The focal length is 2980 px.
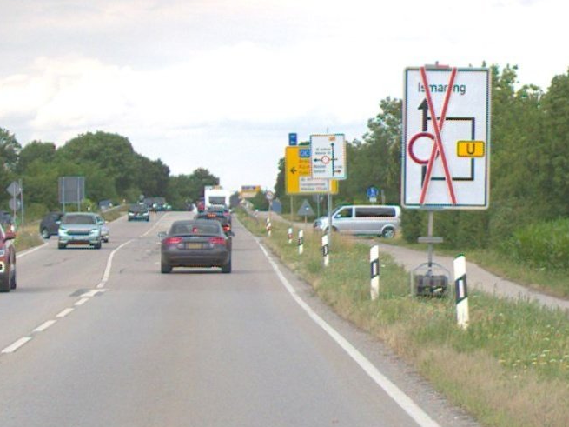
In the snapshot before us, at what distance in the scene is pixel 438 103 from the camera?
42447mm

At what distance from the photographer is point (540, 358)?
24.5 meters

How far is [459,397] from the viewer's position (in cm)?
2409

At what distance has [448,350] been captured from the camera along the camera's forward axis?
29.2 metres

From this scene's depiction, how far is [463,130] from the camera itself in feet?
139

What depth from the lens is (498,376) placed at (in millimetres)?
24155

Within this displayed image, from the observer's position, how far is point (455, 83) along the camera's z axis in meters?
42.4
